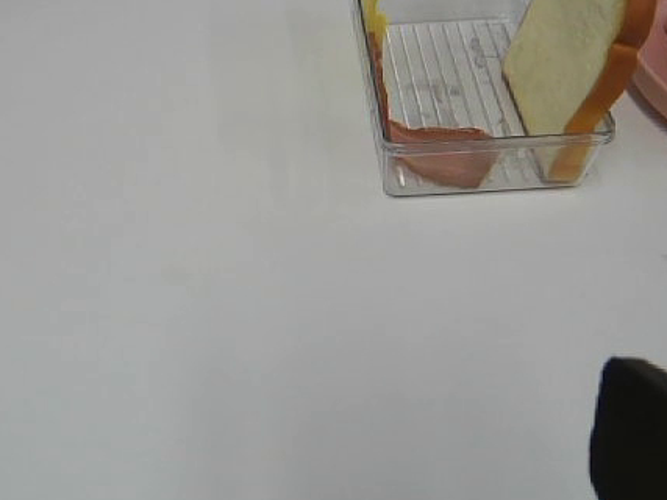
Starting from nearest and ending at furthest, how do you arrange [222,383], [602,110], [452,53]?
[222,383] → [602,110] → [452,53]

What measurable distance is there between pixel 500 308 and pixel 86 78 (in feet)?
1.071

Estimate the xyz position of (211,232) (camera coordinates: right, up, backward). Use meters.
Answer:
(-0.073, 0.011, -0.457)

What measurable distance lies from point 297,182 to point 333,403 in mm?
153

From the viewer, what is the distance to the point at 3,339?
408 millimetres

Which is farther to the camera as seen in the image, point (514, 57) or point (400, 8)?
point (400, 8)

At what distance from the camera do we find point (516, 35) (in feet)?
1.724

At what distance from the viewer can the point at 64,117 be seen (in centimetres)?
51.4

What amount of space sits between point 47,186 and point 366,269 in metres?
0.207

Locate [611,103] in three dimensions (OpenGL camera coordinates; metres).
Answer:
(0.154, 0.082, -0.440)

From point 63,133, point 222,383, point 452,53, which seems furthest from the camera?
point 452,53

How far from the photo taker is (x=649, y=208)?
0.480m

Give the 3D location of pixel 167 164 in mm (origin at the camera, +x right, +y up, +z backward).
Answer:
(-107, 55, -489)

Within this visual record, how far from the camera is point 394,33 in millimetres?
579

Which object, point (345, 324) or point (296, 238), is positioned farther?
point (296, 238)

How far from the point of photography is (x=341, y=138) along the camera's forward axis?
0.509 m

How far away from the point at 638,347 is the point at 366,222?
0.161m

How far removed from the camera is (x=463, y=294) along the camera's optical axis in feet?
1.430

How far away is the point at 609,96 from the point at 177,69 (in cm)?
29.1

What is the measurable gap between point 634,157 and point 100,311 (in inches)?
13.52

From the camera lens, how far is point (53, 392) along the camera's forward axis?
39.0 cm

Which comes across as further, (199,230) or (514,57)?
(514,57)

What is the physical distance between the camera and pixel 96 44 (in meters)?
0.563
